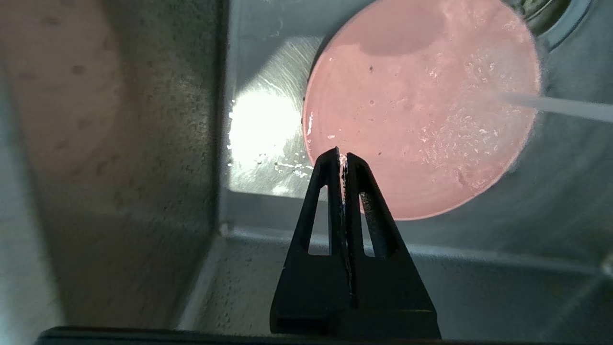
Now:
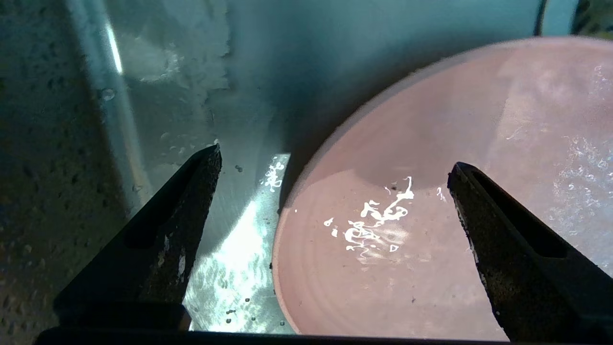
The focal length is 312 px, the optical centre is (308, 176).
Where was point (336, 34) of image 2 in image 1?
out of view
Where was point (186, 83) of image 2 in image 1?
out of view
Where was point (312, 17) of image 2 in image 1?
out of view
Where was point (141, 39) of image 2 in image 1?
out of view
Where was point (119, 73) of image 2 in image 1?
out of view
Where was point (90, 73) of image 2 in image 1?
out of view
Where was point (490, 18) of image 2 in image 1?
out of view
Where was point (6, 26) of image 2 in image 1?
out of view
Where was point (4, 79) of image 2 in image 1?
out of view
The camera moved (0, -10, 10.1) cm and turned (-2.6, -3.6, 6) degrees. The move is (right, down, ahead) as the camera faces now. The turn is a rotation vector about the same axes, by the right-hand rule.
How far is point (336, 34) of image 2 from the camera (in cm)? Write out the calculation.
Match in image 1: out of view, so can't triangulate
Estimated depth ≈ 12.0 cm
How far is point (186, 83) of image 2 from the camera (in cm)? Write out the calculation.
Match in image 1: out of view, so can't triangulate
Estimated depth ≈ 12.1 cm
